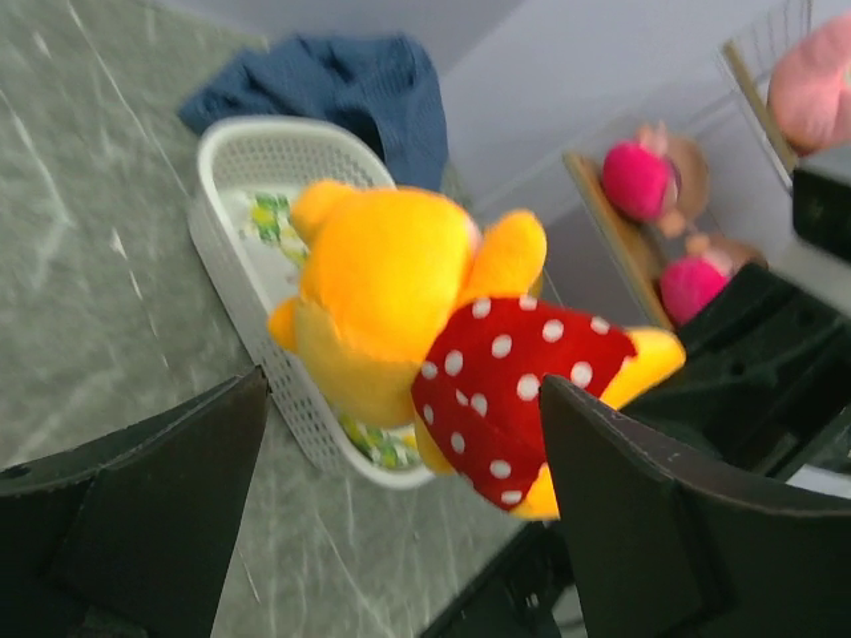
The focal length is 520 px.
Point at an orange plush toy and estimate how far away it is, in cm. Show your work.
Position in the image: (415, 324)
Endpoints: (372, 424), (538, 223)
Size in the image = sqrt((538 - 372)^2 + (424 - 223)^2) = 261 px
True size: about 11.5 cm
Depth = focal length * true size / size in the image = 520 * 11.5 / 261 = 22.9 cm
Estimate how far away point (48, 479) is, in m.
0.072
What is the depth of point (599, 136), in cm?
80.1
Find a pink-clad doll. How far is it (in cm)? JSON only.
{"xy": [654, 178], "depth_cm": 54.7}
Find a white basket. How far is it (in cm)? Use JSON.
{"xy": [246, 153], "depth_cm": 48.0}
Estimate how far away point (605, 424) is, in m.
0.102
